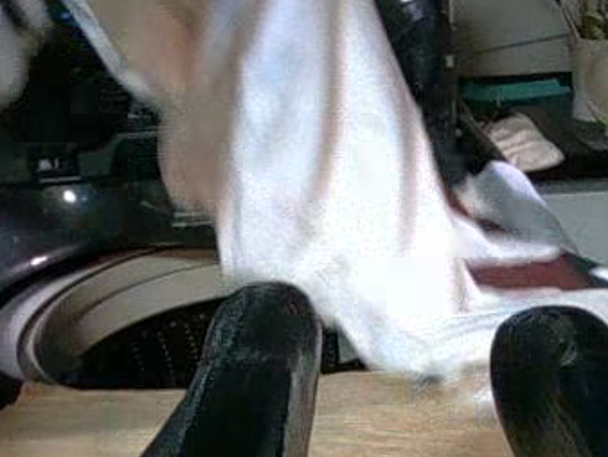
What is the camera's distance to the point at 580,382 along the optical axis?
77 mm

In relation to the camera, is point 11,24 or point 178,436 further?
point 11,24

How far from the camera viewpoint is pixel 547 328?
0.091 metres

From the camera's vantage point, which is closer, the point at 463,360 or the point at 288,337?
the point at 288,337

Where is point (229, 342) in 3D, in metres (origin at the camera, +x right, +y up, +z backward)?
(-0.009, -0.013, -0.085)

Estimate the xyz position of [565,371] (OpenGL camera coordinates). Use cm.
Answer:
(3.0, -1.6, -8.0)

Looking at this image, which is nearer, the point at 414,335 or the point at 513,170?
the point at 414,335

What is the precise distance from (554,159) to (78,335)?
660 mm

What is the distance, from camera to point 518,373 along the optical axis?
0.300 ft

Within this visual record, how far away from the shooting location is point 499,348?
3.99 inches

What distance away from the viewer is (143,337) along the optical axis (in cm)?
84.8

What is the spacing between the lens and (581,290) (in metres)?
0.430

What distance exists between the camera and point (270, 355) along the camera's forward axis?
0.082 meters

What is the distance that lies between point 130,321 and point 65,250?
110 millimetres

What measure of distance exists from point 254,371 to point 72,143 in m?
0.777

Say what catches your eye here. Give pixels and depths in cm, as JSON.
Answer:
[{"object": "top-loading washing machine", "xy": [89, 330], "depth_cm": 81.0}]

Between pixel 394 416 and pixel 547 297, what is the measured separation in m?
0.116

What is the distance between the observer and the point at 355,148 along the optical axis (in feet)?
1.296
